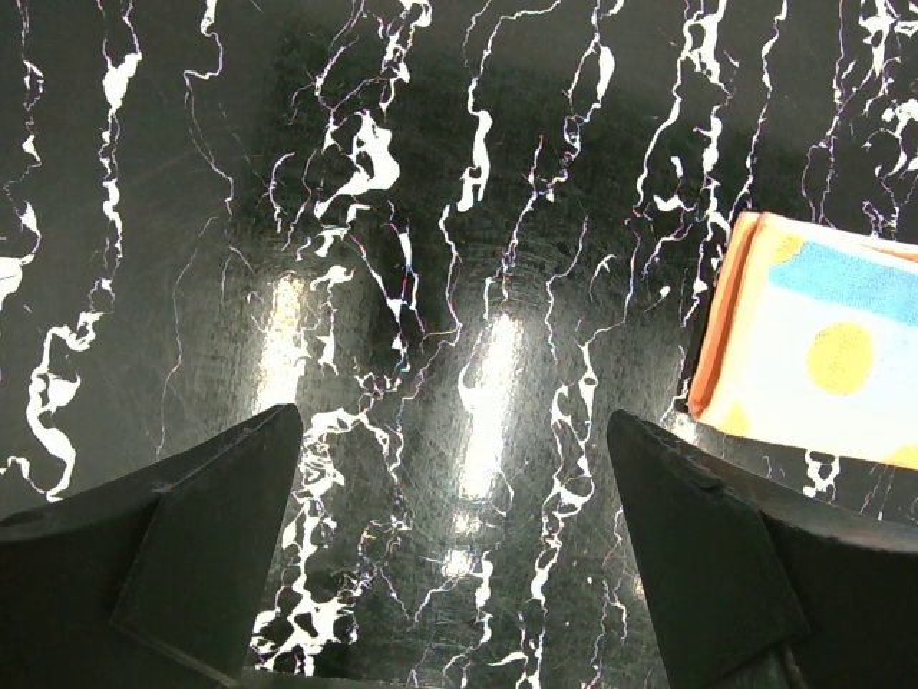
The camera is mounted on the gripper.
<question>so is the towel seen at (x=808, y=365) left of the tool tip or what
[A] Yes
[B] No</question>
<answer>[B] No</answer>
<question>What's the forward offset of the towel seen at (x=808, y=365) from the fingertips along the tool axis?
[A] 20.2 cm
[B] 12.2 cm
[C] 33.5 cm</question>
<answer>[B] 12.2 cm</answer>
